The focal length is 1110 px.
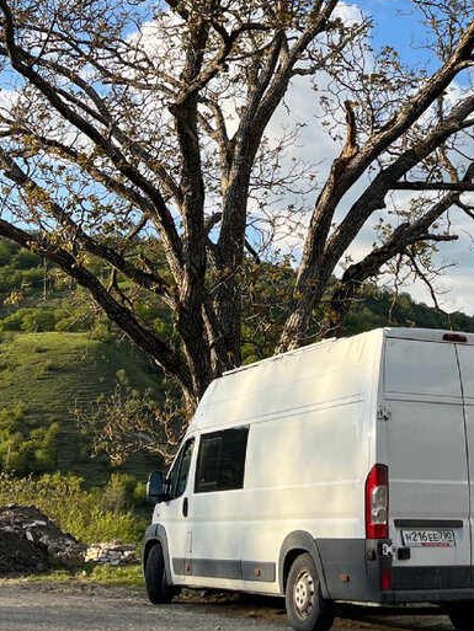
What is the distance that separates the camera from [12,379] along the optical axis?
61430mm

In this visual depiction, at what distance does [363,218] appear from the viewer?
17800 millimetres

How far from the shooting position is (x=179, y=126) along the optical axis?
1656 centimetres

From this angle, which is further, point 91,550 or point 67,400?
point 67,400

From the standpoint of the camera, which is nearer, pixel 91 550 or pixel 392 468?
pixel 392 468

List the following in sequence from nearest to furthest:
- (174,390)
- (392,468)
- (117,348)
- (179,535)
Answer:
(392,468)
(179,535)
(174,390)
(117,348)

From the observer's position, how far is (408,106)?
17.1 meters

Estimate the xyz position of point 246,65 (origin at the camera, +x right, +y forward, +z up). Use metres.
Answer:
(0.14, 17.69, 4.02)

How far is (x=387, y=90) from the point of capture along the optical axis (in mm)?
18176

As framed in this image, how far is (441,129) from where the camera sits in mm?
17228

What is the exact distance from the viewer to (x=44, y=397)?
2335 inches

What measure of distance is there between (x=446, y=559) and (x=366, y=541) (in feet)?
2.68

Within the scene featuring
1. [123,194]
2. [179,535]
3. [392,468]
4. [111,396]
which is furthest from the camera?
[111,396]

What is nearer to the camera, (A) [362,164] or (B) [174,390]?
(A) [362,164]

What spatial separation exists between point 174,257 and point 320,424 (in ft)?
23.2

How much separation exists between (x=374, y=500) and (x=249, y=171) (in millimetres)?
9167

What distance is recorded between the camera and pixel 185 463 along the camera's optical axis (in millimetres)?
14324

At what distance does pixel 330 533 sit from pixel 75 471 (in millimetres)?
45304

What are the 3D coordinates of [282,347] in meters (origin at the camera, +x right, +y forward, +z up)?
(0.70, 17.06, -0.47)

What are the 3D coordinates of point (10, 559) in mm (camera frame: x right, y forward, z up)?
(-3519, 18588, -3772)

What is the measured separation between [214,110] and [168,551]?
789 cm

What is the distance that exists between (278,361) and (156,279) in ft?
19.5

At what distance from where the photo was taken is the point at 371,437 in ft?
32.5
